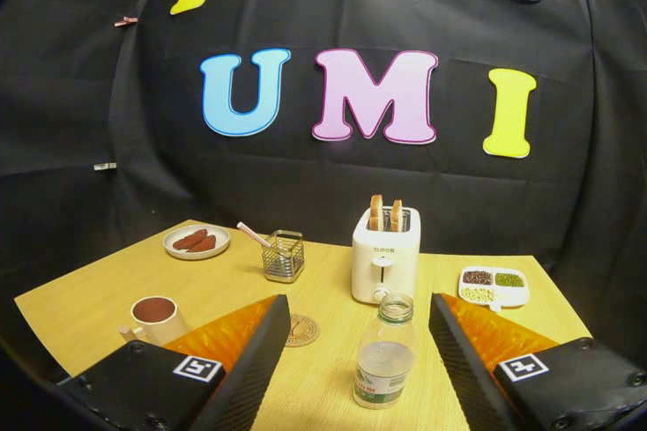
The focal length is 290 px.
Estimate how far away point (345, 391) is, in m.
0.298
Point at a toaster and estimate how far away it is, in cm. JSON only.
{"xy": [385, 250], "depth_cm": 50.0}
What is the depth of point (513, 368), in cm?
6.2
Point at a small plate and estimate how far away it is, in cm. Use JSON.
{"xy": [217, 230], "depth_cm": 80.6}
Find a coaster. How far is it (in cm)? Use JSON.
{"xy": [303, 325], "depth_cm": 45.0}
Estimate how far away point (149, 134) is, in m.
0.923
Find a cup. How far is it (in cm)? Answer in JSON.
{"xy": [154, 312], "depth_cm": 31.7}
